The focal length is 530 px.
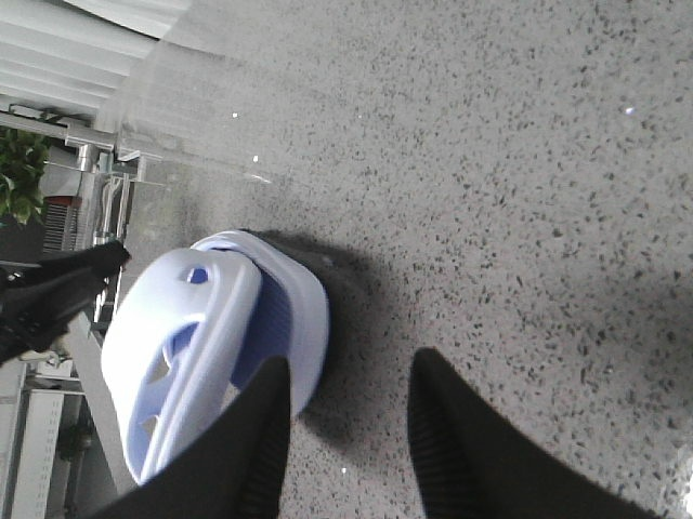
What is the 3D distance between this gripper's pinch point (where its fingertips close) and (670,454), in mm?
89

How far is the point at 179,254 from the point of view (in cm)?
28.5

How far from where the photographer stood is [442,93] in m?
0.241

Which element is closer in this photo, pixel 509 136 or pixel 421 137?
pixel 509 136

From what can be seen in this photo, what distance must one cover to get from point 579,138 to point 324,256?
0.166m

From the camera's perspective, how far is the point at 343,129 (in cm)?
31.3

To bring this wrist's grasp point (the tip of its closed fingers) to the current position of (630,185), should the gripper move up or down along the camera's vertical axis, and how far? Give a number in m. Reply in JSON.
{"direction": "up", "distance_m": 0.051}

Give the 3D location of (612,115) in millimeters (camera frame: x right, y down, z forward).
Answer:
(83, -42, 169)

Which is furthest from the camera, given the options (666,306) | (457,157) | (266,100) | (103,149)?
(103,149)

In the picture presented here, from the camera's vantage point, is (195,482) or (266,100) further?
(266,100)

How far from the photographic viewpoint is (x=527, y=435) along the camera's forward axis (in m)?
0.177

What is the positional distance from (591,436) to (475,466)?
0.352ft

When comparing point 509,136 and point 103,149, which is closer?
point 509,136

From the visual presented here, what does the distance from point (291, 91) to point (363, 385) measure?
22.7cm

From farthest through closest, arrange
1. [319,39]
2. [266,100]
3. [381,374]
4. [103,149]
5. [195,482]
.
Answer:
1. [103,149]
2. [266,100]
3. [319,39]
4. [381,374]
5. [195,482]

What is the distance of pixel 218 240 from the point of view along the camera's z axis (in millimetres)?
325

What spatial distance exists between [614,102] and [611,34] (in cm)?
2.4

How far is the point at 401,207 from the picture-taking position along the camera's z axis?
0.834 feet

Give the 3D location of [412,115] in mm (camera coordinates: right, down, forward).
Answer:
(30, -65, 258)

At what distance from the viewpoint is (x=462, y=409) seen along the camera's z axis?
87 millimetres

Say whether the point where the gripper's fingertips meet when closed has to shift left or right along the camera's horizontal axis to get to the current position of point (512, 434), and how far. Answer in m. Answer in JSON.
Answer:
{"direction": "right", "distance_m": 0.023}

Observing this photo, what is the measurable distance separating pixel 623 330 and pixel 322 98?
242mm

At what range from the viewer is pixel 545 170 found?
0.187 meters

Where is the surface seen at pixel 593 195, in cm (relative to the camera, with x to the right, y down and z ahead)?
(7.7, -1.7, 17.0)

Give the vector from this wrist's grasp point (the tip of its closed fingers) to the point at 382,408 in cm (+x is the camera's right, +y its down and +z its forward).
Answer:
(1.4, 4.1, 12.6)

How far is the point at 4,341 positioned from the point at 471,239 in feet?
1.171

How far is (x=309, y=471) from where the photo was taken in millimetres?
288
